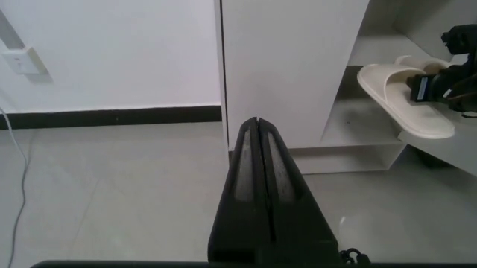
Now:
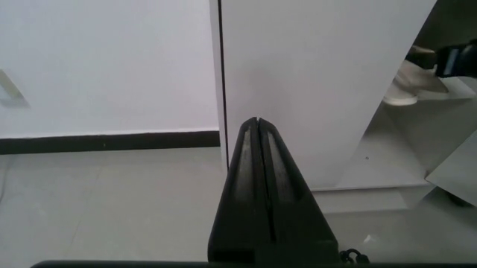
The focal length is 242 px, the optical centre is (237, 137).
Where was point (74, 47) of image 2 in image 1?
[96, 27]
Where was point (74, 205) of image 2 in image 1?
[93, 169]
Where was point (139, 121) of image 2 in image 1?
[149, 96]
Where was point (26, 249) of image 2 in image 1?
[53, 204]
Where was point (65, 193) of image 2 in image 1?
[84, 159]
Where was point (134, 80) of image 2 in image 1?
[146, 57]
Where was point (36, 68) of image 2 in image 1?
[62, 46]
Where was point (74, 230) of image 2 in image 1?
[94, 188]
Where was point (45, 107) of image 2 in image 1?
[67, 83]
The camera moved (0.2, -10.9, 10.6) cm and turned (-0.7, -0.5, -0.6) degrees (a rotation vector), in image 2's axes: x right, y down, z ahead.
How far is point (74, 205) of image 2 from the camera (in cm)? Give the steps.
Same point in image 1: (93, 169)
Lens distortion: small
Corrected for the turn = (93, 169) rotated by (0.7, 0.5, 0.6) degrees = (96, 164)
Shift in y = 164 − 205 = -41 px
Pixels from centre = 164 − 137 = 27 px
Depth = (focal length × move down − pixels from centre × move ahead) / shift = (242 × (-10.9) − 27 × 10.6) / (-41) = (-2637.8 − 286.2) / (-41) = -2924 / (-41) = 71.3 cm
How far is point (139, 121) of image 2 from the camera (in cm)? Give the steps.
Same point in image 1: (149, 96)
Lens distortion: small
Corrected for the turn = (149, 96) rotated by (0.7, 0.5, 0.6) degrees = (152, 92)
Shift in y = 92 − 121 = -29 px
Pixels from centre = 92 − 137 = -45 px
Depth = (focal length × move down − pixels from centre × move ahead) / shift = (242 × (-10.9) − (-45) × 10.6) / (-29) = (-2637.8 − (-477)) / (-29) = -2160.8 / (-29) = 74.5 cm
